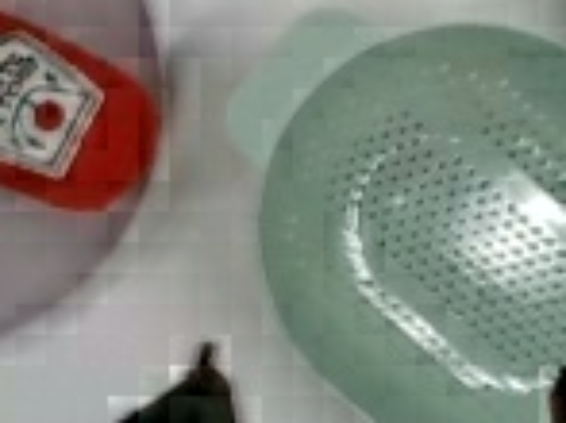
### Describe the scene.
A pale green strainer with many small holes fills the right side of a white surface. At the upper left, a red item with a white label sits on a pale, rounded dish-like object. Dark gripper parts show at the bottom and right edges.

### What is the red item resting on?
The red item is on a pale, rounded surface that looks like a plate or dish.

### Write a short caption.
A green strainer lies on a white surface near a red ketchup-like item on a rounded pale dish.

### How far from the point at (x=510, y=382) is the strainer at pixel (x=529, y=271) in mm? A rough figure will do. Reply in plain English.
51 millimetres

### Find the distance between the point at (x=556, y=32) and the point at (x=371, y=251). Report lengths in mm. A rough figure will do. Reply in plain English.
Estimated: 152 millimetres.

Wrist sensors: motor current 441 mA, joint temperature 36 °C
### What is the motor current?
The motor current is 441 mA.

